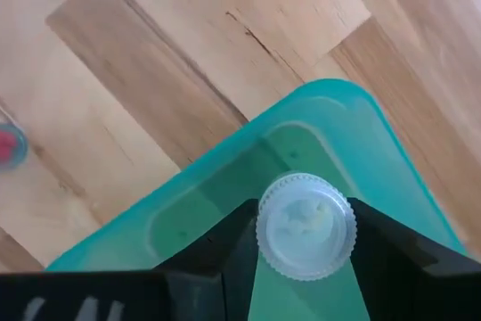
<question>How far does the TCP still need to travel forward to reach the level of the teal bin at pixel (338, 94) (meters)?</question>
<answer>0.065 meters</answer>
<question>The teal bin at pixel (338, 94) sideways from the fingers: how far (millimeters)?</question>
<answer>22 millimeters to the right</answer>
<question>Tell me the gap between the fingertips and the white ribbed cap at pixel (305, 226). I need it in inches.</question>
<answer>0.9 inches</answer>
